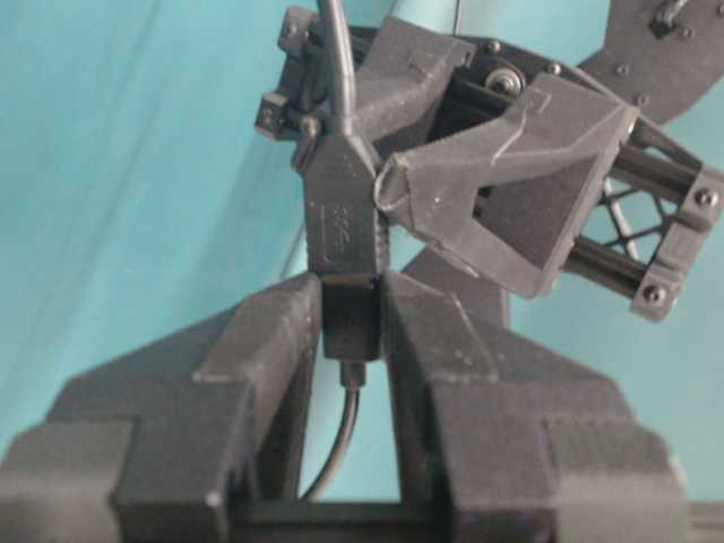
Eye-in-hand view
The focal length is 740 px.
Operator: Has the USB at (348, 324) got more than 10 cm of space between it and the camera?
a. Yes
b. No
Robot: a
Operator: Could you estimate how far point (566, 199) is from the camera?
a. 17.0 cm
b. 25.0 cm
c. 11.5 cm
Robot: a
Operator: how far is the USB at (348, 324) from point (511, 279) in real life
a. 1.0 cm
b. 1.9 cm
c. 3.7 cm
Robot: c
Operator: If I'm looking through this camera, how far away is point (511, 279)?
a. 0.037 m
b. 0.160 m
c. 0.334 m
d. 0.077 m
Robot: b
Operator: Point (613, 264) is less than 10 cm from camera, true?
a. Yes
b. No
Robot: b
